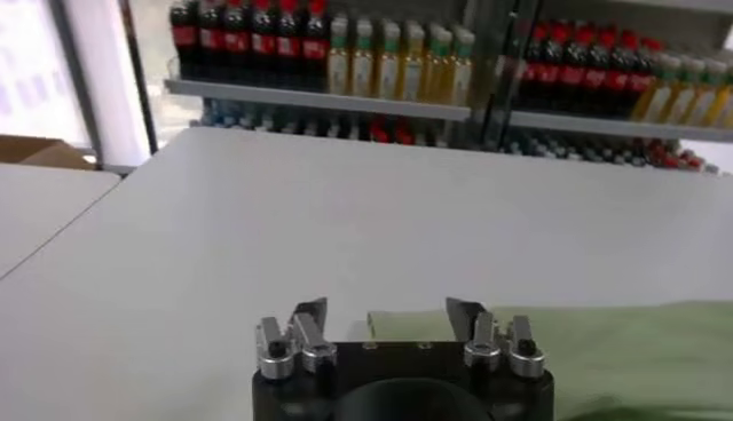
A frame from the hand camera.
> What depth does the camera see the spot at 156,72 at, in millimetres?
1534 mm.
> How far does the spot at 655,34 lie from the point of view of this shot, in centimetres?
135.2 cm.
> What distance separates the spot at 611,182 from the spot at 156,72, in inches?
65.0 in.
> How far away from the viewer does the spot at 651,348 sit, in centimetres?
31.0 cm.
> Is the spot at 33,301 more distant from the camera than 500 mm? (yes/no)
No.
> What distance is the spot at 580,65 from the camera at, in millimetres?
1083 mm.
